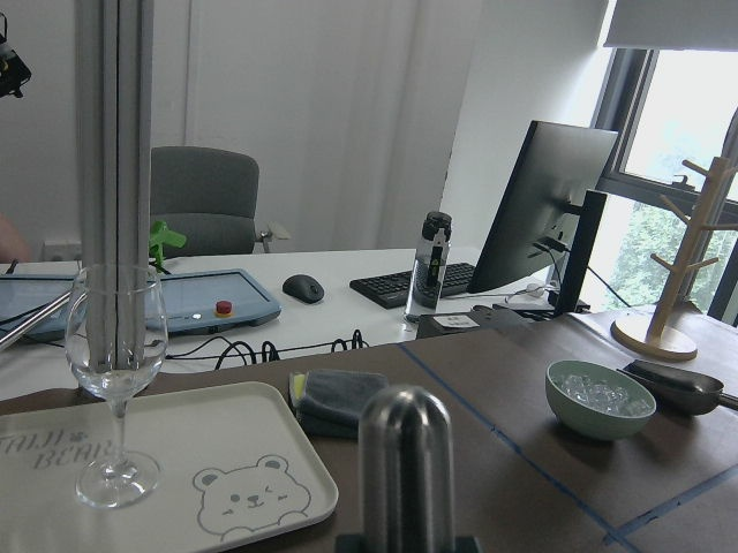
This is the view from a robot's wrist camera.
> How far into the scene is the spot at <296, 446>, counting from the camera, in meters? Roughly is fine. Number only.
0.57
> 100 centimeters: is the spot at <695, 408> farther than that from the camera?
no
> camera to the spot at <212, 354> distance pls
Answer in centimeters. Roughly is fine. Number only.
92
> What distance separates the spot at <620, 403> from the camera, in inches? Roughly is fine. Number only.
27
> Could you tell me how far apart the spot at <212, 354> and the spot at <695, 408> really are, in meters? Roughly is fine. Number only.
0.75
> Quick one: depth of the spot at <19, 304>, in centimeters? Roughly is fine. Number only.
93
